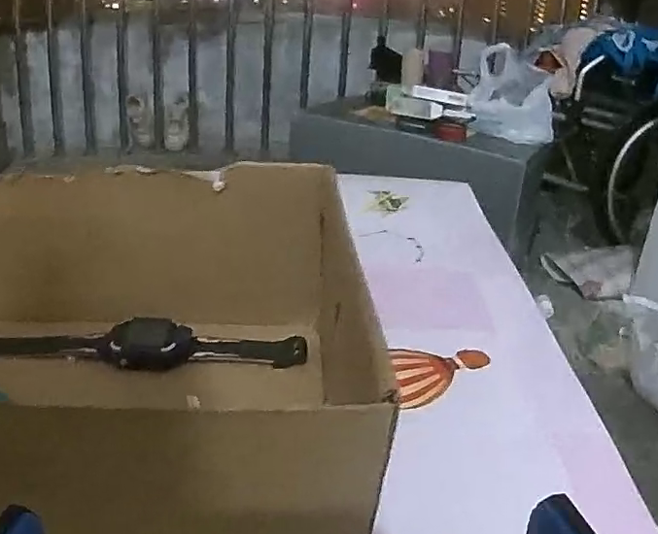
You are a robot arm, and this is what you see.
Prompt: how about point <511, 478>, is it farther than 0.6 meters from the camera
Return a boolean.
Response: false

Prompt: Depth of point <650, 368> from the viewer? Answer in meters.
Response: 1.1 meters.

Prompt: At what distance from the camera does point <177, 49> appear? Answer in meters.
Response: Approximately 2.2 meters.

